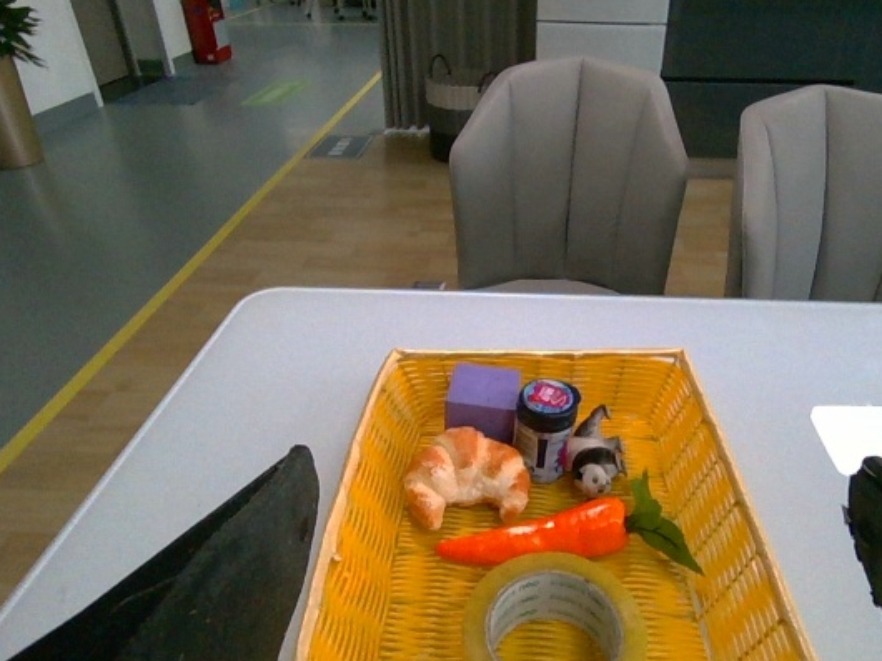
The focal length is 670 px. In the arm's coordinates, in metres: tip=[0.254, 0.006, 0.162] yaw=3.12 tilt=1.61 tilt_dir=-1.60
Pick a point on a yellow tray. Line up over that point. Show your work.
Yellow tray: at (744, 511)
Spot straight below the gripper: below the picture
Error right in the picture ≈ 0.156 m
Error up in the picture ≈ 0.263 m
Picture right, in the arm's axes = (cos(yaw), sin(yaw)) = (cos(3.12), sin(3.12)) = (-1.000, 0.022)
Picture up, in the arm's axes = (-sin(yaw), cos(yaw)) = (-0.022, -1.000)
Move = error right · picture right + error up · picture up = 0.156 · (-1.000, 0.022) + 0.263 · (-0.022, -1.000) = (-0.162, -0.260) m
Target = tip + move = (0.254, 0.006) + (-0.162, -0.260) = (0.092, -0.254) m
Distance to move = √((-0.162)² + (-0.260)²) = 0.306 m
Lined up before moving (within 0.02 m)? 0.306 ≥ 0.02, so no
